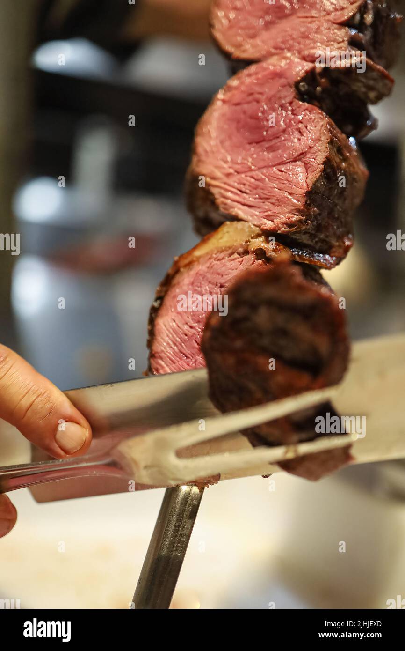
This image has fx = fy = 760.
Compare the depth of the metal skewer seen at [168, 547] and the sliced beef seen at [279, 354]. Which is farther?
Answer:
metal skewer
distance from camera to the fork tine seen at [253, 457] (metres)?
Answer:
0.352
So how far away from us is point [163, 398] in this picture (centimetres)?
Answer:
37.5
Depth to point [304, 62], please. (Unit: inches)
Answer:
17.9
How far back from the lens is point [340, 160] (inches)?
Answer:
17.8
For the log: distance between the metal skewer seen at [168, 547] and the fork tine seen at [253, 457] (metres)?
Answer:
0.114
